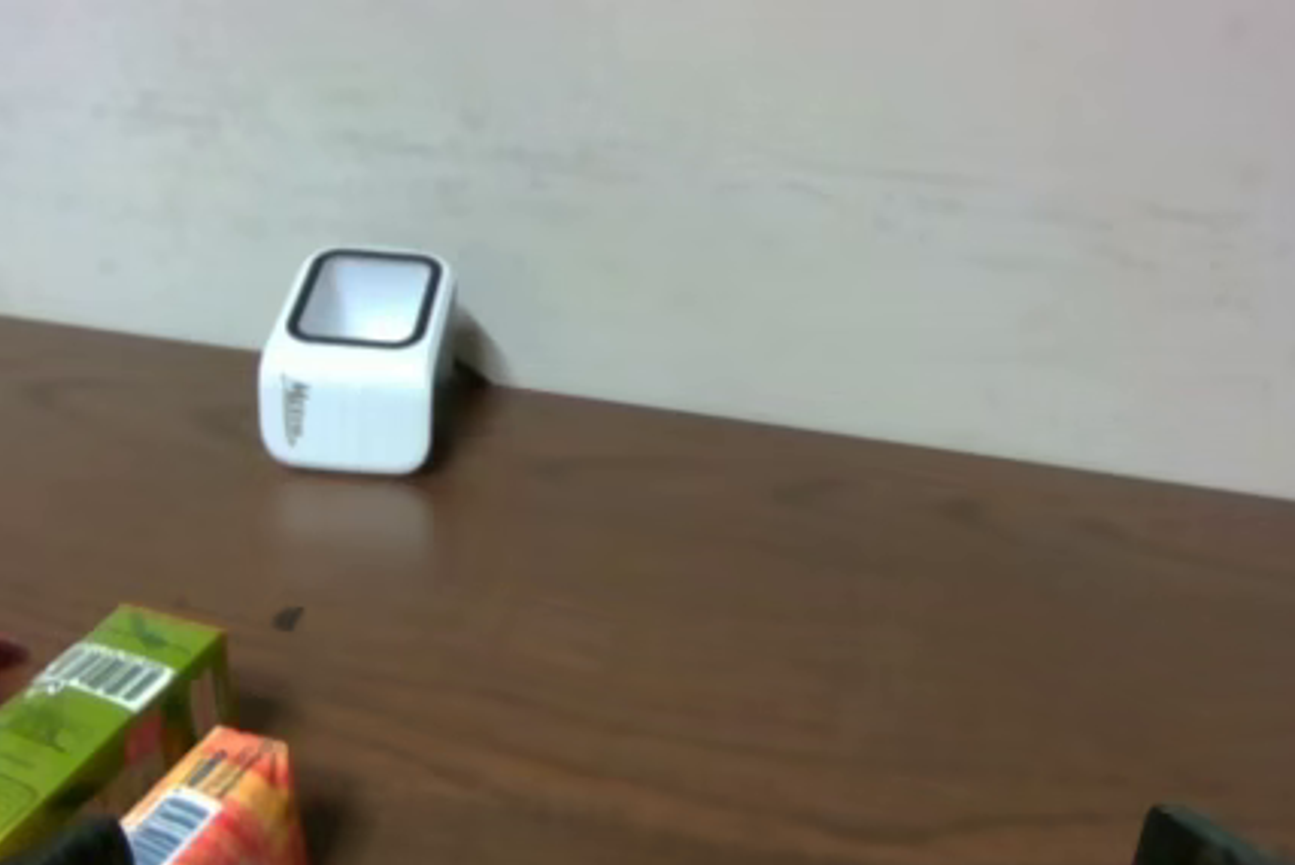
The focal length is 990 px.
the depth move for the white scanner to reach the orange carton at (213,824), relative to the camera, is closer
Considering only the image's vertical axis, the way the white scanner lies from the orange carton at (213,824) is up.
